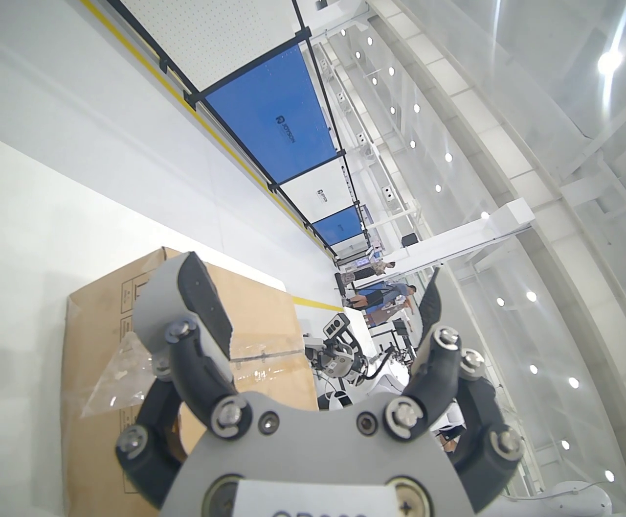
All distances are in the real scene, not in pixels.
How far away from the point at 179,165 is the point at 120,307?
171.6 centimetres

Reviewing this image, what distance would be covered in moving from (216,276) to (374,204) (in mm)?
6294

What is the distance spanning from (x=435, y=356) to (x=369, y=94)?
303.06 inches

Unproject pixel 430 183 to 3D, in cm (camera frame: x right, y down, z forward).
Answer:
(294.8, -198.2, 615.3)

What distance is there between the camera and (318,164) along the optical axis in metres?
3.17

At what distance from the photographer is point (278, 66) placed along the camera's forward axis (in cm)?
195.3

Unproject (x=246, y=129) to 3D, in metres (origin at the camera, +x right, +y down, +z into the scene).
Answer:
(-0.762, -1.354, 2.409)

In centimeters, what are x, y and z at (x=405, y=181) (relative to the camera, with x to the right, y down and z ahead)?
(232.9, -209.4, 631.9)

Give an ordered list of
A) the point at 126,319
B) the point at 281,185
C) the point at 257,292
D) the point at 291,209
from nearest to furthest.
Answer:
the point at 126,319 < the point at 257,292 < the point at 281,185 < the point at 291,209

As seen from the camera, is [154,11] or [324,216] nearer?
[154,11]

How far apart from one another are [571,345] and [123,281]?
6533mm

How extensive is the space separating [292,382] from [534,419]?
6.78m

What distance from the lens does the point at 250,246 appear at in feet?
7.08

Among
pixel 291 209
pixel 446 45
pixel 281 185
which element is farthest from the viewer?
pixel 446 45

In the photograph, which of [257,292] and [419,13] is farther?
[419,13]

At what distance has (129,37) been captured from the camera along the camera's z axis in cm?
145.2

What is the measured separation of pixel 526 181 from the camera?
4.14 m

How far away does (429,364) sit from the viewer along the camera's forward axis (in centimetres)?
7.5

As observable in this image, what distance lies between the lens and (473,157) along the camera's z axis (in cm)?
486.9

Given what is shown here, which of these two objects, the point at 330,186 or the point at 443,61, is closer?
the point at 330,186

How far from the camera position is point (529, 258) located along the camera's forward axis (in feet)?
15.28

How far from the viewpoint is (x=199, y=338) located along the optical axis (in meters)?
0.07

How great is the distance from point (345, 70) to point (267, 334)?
777.6 cm
